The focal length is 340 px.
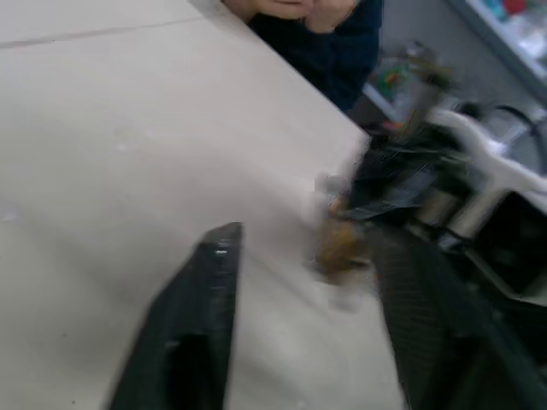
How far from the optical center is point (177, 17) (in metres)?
0.44

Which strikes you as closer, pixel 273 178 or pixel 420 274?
pixel 420 274

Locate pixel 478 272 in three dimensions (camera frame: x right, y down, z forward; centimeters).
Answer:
(8.8, 2.8, 14.3)

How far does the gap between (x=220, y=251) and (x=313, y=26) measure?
1.892 feet

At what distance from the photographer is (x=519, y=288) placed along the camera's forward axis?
0.14 metres

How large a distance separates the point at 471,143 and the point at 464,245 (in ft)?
0.14

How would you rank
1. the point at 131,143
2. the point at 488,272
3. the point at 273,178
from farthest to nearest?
the point at 273,178 → the point at 131,143 → the point at 488,272

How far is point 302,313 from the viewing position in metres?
0.24

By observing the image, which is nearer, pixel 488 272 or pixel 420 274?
pixel 420 274

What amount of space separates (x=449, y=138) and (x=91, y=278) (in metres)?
0.18

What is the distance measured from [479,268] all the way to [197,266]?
125mm

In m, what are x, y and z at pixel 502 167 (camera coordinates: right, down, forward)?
(0.089, -0.015, 0.129)

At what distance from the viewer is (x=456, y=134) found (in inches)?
5.28

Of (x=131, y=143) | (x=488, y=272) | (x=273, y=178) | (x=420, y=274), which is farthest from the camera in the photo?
(x=273, y=178)

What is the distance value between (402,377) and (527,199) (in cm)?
9.6

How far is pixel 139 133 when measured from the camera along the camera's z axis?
0.829ft

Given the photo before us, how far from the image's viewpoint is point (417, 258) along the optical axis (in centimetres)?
7.6

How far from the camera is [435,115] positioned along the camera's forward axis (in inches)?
5.28

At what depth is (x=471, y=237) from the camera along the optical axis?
0.455 ft

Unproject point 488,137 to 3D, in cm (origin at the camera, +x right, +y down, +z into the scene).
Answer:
(9.2, -3.0, 14.2)

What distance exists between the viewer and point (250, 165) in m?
0.33
